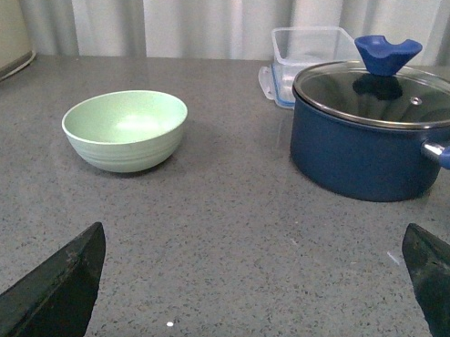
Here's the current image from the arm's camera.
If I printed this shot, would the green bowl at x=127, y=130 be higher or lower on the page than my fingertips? higher
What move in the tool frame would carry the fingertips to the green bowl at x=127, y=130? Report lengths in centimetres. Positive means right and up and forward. -12.1, -13.4, 32.7
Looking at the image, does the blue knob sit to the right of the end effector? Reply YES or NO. YES
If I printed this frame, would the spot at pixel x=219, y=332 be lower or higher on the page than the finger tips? lower
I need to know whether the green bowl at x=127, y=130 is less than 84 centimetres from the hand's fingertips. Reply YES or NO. YES
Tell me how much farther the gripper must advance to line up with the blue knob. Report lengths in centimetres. 25.8
